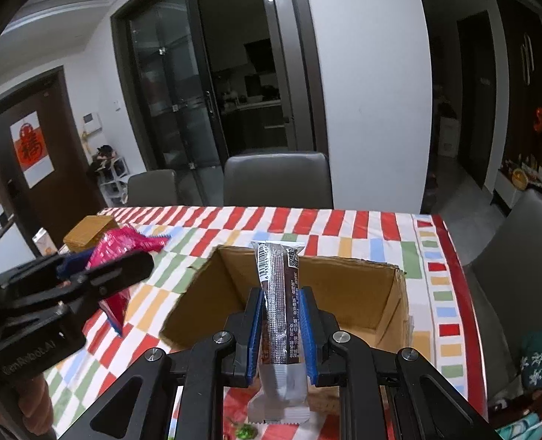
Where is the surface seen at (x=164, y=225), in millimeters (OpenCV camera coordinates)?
(-339, 14, 677)

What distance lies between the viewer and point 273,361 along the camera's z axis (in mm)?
98

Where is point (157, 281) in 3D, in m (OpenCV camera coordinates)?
(-0.263, 0.138, 0.472)

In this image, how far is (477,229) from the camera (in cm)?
131.8

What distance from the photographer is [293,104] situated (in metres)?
1.359

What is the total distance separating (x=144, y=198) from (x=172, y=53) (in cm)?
118.4

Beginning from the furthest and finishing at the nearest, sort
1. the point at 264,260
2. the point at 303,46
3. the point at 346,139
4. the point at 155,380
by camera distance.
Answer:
the point at 346,139, the point at 303,46, the point at 264,260, the point at 155,380

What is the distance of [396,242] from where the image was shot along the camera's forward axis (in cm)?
44.2

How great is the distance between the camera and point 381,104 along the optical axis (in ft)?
3.214

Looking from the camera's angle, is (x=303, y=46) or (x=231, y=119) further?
(x=231, y=119)

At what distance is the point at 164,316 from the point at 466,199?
2530mm

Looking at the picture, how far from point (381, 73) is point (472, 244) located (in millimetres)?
1367

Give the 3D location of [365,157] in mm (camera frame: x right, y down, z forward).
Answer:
(524, -358, 1181)

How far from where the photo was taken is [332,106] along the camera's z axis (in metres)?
1.077

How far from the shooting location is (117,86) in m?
1.376

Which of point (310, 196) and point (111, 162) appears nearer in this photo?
point (310, 196)

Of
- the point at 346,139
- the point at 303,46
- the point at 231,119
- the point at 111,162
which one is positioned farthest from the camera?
the point at 231,119

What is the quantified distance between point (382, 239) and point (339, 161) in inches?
35.09

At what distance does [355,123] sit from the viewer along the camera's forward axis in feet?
3.575

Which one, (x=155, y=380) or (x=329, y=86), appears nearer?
(x=155, y=380)

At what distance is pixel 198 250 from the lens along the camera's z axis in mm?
541

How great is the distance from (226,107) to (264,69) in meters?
0.842

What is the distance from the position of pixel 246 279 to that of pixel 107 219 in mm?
590
